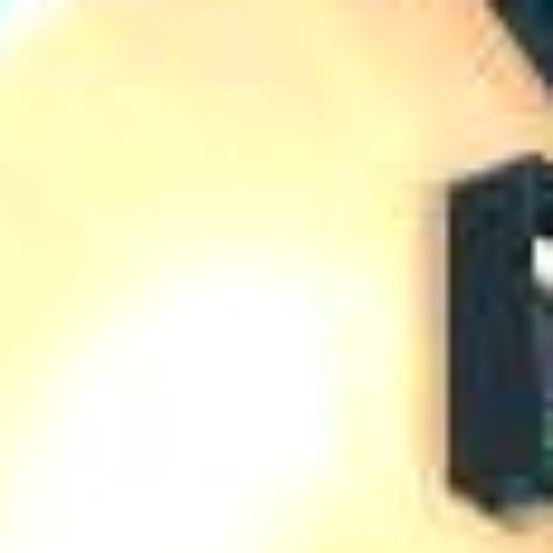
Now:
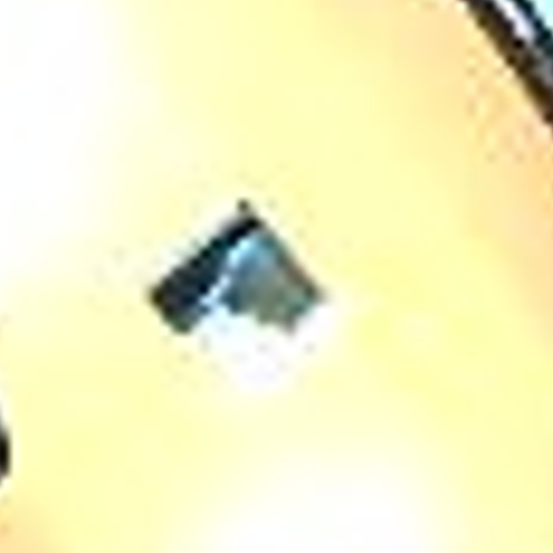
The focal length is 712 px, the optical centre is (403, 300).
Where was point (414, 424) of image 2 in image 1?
[177, 94]
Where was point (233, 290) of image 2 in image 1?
out of view
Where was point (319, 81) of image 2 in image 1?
out of view
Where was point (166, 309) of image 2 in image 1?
out of view
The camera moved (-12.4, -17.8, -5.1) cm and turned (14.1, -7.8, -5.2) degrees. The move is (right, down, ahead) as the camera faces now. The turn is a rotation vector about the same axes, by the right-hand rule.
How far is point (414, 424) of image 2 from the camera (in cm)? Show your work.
Match in image 1: (177, 94)
Lens distortion: too large to triangulate
Depth by eye ~ 75.7 cm
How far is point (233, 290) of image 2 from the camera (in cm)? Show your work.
Match in image 1: out of view, so can't triangulate
Depth by eye ~ 66.1 cm
